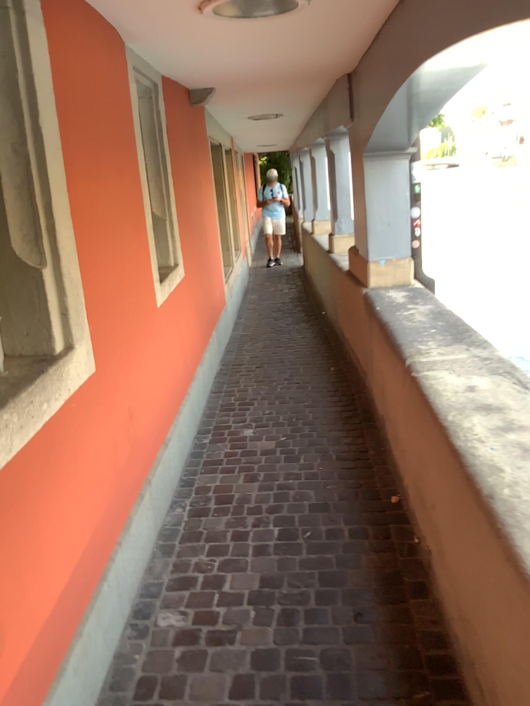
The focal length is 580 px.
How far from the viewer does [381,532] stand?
7.92 feet

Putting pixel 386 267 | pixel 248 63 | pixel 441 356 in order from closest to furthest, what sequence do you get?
pixel 441 356
pixel 248 63
pixel 386 267

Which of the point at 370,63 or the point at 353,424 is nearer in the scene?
the point at 370,63

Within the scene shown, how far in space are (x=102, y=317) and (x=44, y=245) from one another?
411 mm

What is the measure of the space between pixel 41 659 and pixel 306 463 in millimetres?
1812

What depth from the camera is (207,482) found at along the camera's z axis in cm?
294

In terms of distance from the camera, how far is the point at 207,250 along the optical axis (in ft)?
15.3

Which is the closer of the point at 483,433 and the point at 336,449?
the point at 483,433

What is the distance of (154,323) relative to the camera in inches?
109

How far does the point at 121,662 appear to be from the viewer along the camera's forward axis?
186 cm

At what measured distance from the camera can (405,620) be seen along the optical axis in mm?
1924

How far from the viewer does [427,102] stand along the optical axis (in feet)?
8.34

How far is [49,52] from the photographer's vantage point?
1.64 meters

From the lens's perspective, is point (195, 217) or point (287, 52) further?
point (195, 217)

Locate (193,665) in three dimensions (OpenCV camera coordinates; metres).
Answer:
(-0.23, 0.98, 1.82)

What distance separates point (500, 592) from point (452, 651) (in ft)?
1.97

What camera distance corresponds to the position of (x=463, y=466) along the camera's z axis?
1.60 meters

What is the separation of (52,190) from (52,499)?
0.86 metres

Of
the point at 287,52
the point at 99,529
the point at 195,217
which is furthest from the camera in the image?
the point at 195,217

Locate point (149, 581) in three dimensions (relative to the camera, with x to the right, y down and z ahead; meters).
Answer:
(-0.44, 0.88, 2.21)

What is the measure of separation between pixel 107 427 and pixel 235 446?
1361 millimetres

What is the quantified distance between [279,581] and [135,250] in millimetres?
1458

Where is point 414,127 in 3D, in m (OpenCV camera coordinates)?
(0.76, -1.15, 2.99)
